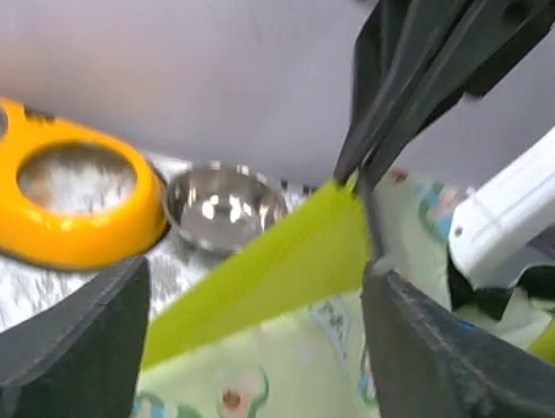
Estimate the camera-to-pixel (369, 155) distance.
22.1 centimetres
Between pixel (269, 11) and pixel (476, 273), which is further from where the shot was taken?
pixel (269, 11)
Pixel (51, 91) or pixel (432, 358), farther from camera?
pixel (51, 91)
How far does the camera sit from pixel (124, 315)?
12.1 centimetres
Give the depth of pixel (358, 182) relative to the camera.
22.3 centimetres
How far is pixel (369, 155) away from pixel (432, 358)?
13.6 centimetres
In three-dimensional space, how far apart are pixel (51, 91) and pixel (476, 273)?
56.5 centimetres
